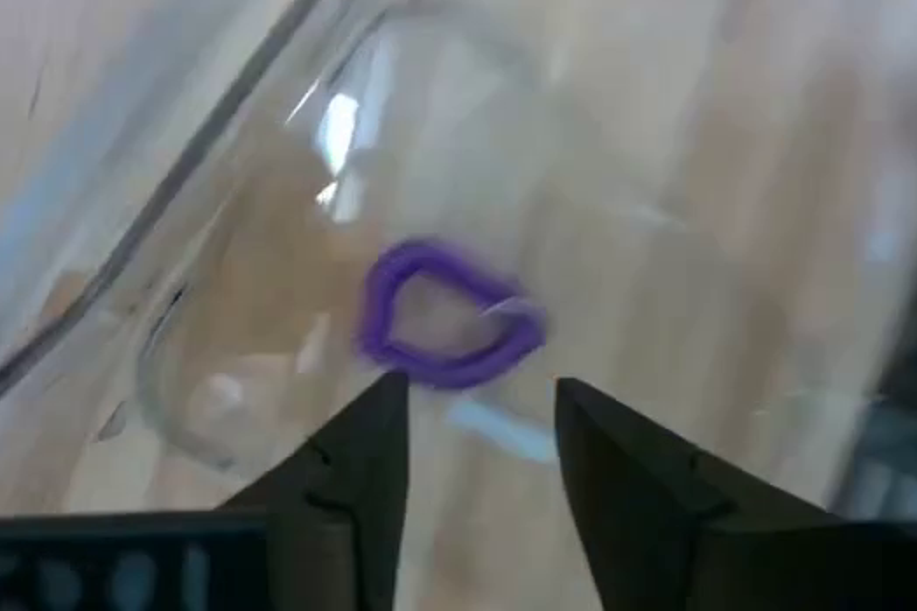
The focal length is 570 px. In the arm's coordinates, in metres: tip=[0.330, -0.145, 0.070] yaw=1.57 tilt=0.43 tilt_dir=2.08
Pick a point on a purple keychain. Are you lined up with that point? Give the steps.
Purple keychain: at (417, 258)
Spot straight below the gripper: (394, 338)
Error right in the image ≈ 0.007 m
Error up in the image ≈ 0.024 m
Image right, in the arm's axes = (cos(yaw), sin(yaw)) = (cos(1.57), sin(1.57)) = (0.001, 1.000)
Image up, in the arm's axes = (-sin(yaw), cos(yaw)) = (-1.000, 0.001)
Move = error right × image right + error up × image up = 0.007 × (0.001, 1.000) + 0.024 × (-1.000, 0.001) = (-0.024, 0.007) m
Target = tip + move = (0.330, -0.145) + (-0.024, 0.007) = (0.306, -0.138) m
Length of the move = √((-0.024)² + 0.007²) = 0.025 m
Lined up (within 0.02 m)? 0.025 ≥ 0.02, so no
